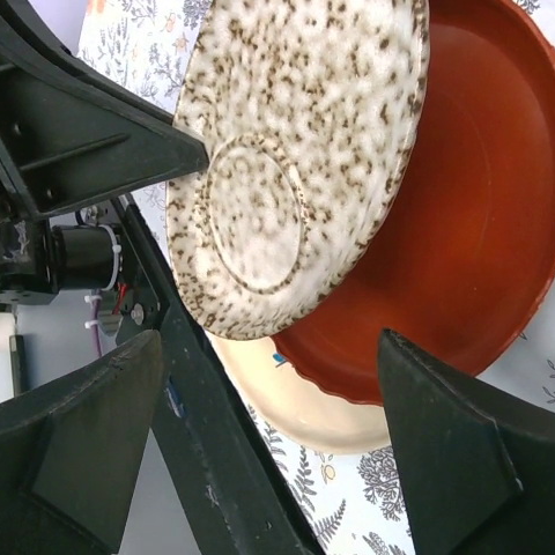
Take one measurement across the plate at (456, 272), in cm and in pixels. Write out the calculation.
True size ~ 14.0 cm
Opposite edges: (370, 401), (541, 34)
Size in the image = sqrt((541 - 370)**2 + (401 - 34)**2) = 405 px
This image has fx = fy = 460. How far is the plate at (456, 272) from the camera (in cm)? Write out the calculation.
Distance from the camera = focal length * true size / size in the image = 460 * 14.0 / 405 = 15.9 cm
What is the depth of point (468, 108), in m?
0.167
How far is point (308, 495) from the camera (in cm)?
26.4
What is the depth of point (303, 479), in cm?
26.7
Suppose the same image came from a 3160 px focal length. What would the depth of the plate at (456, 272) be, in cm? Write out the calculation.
Distance from the camera = focal length * true size / size in the image = 3160 * 14.0 / 405 = 109.2 cm
